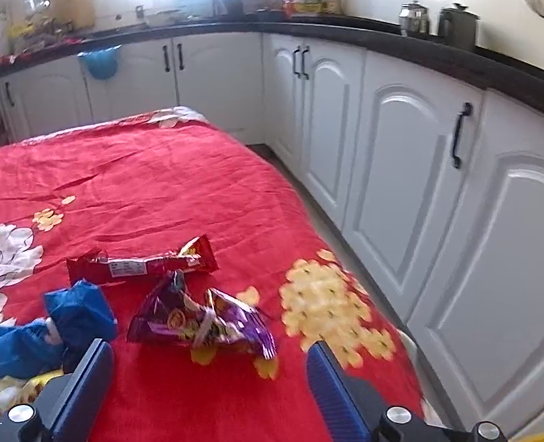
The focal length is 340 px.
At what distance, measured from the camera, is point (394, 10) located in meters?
1.290

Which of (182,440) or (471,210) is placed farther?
(471,210)

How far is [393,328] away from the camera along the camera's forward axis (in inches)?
8.25

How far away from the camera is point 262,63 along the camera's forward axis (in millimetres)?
1521

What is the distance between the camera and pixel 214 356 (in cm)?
19.0

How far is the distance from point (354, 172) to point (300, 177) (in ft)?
1.442

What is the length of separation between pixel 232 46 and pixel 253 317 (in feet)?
5.015

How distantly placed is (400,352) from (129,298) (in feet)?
0.617

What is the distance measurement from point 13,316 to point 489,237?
683 mm

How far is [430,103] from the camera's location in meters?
0.622

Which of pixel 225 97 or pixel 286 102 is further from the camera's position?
pixel 225 97

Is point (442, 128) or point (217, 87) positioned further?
point (217, 87)

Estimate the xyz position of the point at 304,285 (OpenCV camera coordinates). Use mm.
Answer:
(23, 43, 227)

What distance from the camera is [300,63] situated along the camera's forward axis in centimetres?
116.9

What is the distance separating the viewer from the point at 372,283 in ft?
3.217

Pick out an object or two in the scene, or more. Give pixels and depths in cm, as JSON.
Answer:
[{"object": "purple wrapper", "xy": [208, 324], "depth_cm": 18.3}]

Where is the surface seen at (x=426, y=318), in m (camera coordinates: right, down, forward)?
(0.375, 0.216, 0.722)

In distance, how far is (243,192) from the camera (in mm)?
330
